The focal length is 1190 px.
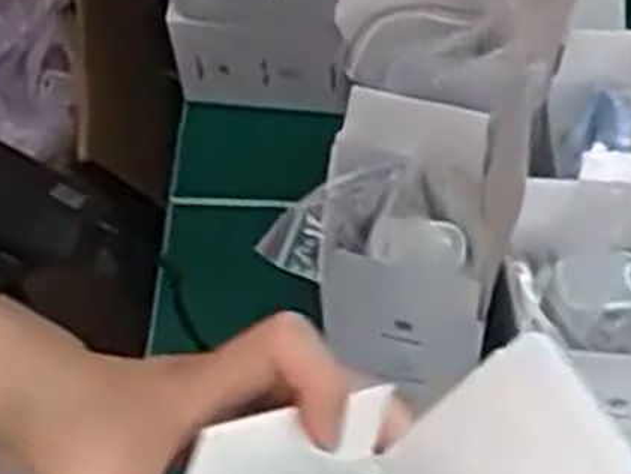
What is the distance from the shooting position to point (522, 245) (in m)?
0.501

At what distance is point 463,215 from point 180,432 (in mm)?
207

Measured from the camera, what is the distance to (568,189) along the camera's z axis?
18.95 inches

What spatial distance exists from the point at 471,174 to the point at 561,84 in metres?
0.072

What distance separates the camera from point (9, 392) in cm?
37.6

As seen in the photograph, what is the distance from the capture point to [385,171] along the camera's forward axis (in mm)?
512

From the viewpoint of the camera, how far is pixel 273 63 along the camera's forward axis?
2.312 ft

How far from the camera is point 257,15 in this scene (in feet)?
2.218

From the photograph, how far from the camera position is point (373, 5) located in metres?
0.561

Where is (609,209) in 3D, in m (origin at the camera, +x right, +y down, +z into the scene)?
(0.120, -0.012, 0.479)

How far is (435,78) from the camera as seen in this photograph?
519mm

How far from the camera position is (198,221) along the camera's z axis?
71.2 centimetres

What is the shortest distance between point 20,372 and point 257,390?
0.089 metres

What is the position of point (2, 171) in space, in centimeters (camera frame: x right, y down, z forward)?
(-10.0, -2.0, 40.7)

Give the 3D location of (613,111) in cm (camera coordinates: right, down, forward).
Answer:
(12.9, -5.5, 50.9)

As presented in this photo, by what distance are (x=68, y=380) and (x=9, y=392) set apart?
0.019 metres

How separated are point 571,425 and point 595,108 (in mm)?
247

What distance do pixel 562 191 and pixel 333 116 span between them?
0.861 feet
